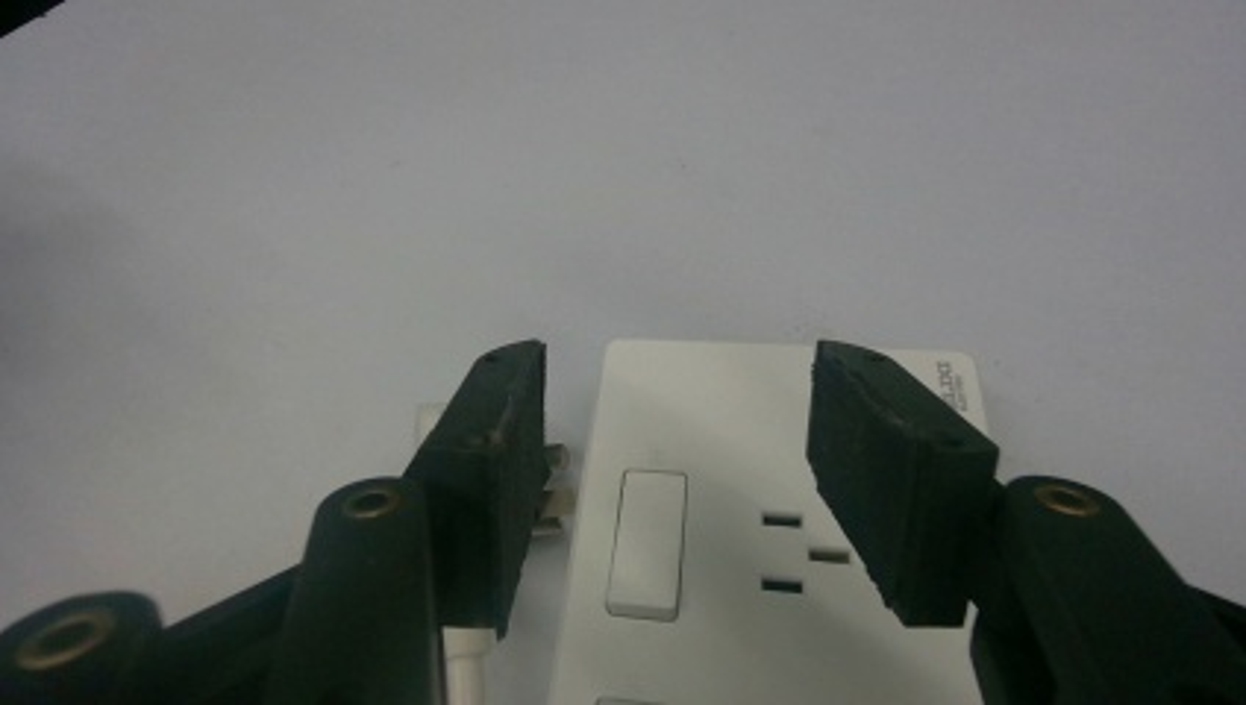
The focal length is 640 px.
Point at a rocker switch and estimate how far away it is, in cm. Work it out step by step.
Location: (647, 541)
Opposite edges: (640, 619), (657, 470)
Size in the image = √((657 - 640)² + (619 - 470)²) = 150 px
Actual size ≈ 3.0 cm
Depth = focal length · actual size / size in the image = 640 · 3.0 / 150 = 12.8 cm
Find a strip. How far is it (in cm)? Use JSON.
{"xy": [765, 515], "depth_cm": 12.8}
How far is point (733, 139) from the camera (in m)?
0.22
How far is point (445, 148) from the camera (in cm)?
23.4
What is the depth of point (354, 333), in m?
0.20
